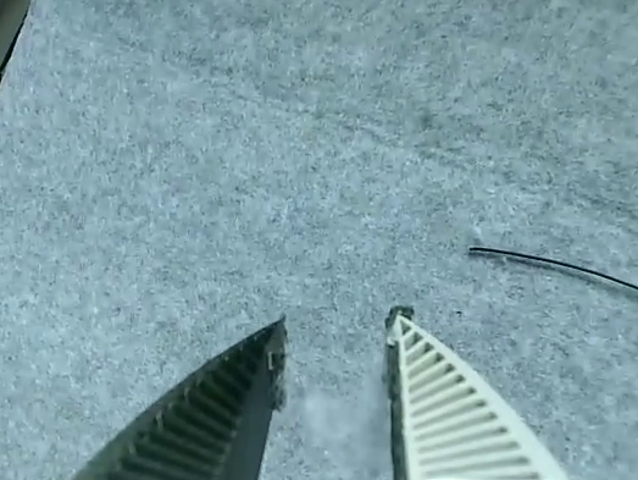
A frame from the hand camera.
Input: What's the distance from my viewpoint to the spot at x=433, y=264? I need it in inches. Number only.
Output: 10
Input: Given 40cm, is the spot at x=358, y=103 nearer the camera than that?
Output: Yes
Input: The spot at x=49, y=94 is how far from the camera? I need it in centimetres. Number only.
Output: 33
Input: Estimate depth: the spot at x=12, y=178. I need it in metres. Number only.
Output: 0.33
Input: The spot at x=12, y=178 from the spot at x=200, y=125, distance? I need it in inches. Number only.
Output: 5
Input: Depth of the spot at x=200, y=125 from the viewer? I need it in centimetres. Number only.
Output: 29
